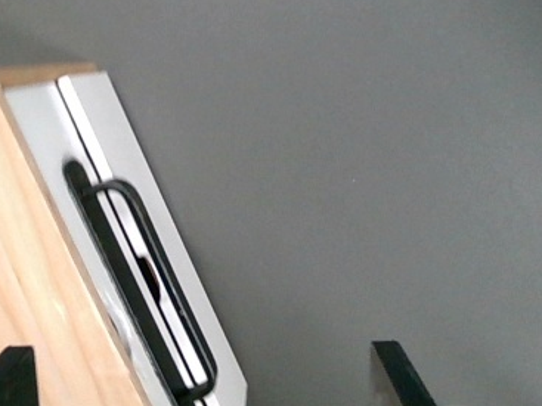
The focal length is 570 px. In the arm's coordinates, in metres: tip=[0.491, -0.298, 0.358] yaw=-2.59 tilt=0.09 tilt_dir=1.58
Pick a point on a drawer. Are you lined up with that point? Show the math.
Drawer: pixel (74, 124)
Going straight down, the gripper lands at: (248, 166)
Gap right in the image ≈ -0.121 m
Gap up in the image ≈ 0.051 m
Image right, in the arm's axes = (cos(yaw), sin(yaw)) = (cos(-2.59), sin(-2.59)) = (-0.852, -0.524)
Image up, in the arm's axes = (-sin(yaw), cos(yaw)) = (0.524, -0.852)
Move = gap right * image right + gap up * image up = -0.121 * (-0.852, -0.524) + 0.051 * (0.524, -0.852) = (0.130, 0.020) m
New position = tip + move = (0.491, -0.298) + (0.130, 0.020) = (0.621, -0.278) m
Length of the move = sqrt(0.130^2 + 0.020^2) = 0.132 m
Lined up (within 0.02 m)? 0.132 >= 0.02, so no
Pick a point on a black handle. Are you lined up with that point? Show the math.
Black handle: pixel (86, 194)
Going straight down, the gripper lands at: (248, 166)
Gap right in the image ≈ -0.099 m
Gap up in the image ≈ 0.011 m (measured parallel to the ground, though from here the point appears below the landing spot)
Image right, in the arm's axes = (cos(yaw), sin(yaw)) = (cos(-2.59), sin(-2.59)) = (-0.852, -0.524)
Image up, in the arm's axes = (-sin(yaw), cos(yaw)) = (0.524, -0.852)
Move = gap right * image right + gap up * image up = -0.099 * (-0.852, -0.524) + 0.011 * (0.524, -0.852) = (0.090, 0.043) m
New position = tip + move = (0.491, -0.298) + (0.090, 0.043) = (0.581, -0.255) m
Length of the move = sqrt(0.090^2 + 0.043^2) = 0.100 m
Lined up (within 0.02 m)? 0.100 >= 0.02, so no
